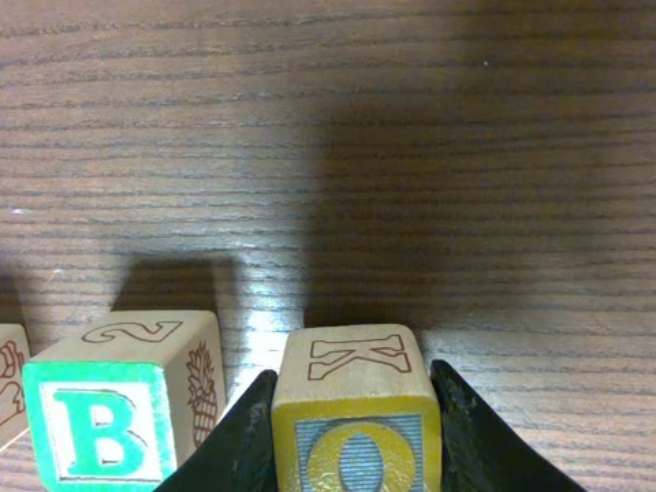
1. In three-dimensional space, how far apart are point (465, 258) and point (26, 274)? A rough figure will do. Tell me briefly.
Around 4 inches, point to point.
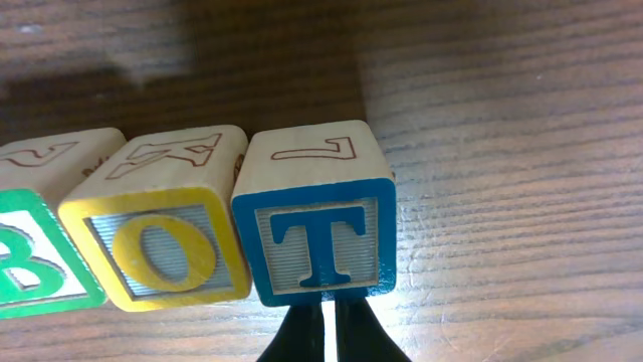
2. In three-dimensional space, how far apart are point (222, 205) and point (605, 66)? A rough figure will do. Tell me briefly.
Around 4 inches, point to point.
